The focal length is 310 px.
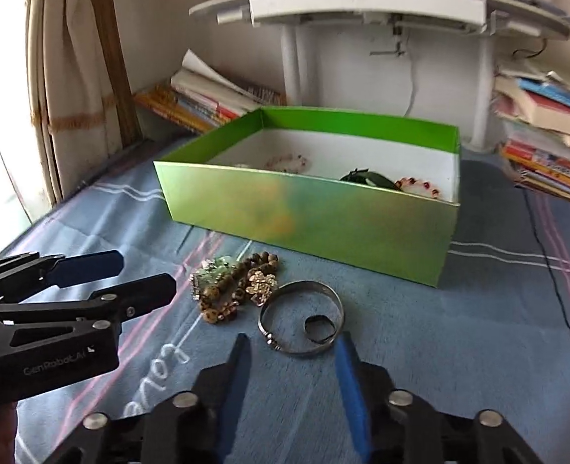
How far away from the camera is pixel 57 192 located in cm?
43.8

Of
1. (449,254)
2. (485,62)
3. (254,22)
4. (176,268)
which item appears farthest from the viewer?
(485,62)

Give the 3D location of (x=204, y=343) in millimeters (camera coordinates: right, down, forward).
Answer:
(-55, 75, 193)

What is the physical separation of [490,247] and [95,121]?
23.87 inches

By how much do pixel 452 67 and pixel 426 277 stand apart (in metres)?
0.46

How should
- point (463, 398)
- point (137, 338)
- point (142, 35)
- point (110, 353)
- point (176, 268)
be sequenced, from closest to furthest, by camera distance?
point (110, 353), point (463, 398), point (137, 338), point (176, 268), point (142, 35)

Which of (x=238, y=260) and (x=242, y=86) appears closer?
(x=238, y=260)

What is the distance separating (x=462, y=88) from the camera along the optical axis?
1.492 ft

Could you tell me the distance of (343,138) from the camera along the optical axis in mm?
388

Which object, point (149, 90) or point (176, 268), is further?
point (149, 90)

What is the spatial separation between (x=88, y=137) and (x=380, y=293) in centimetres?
53.3

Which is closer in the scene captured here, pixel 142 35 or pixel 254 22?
pixel 254 22

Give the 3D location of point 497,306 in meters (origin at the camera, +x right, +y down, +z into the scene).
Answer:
(0.160, 0.052, 0.186)

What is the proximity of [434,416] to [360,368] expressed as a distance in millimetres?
32

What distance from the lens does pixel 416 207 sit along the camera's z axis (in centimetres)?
18.3

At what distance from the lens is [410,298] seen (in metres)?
0.21

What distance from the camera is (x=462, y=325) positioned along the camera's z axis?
0.18 metres

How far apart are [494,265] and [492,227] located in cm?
6.2

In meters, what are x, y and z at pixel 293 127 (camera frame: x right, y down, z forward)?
(0.011, -0.148, 0.417)

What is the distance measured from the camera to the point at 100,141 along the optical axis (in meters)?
0.48

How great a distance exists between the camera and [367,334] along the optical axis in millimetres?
187

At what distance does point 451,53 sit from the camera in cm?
42.6

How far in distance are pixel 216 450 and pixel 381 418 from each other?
0.04 m
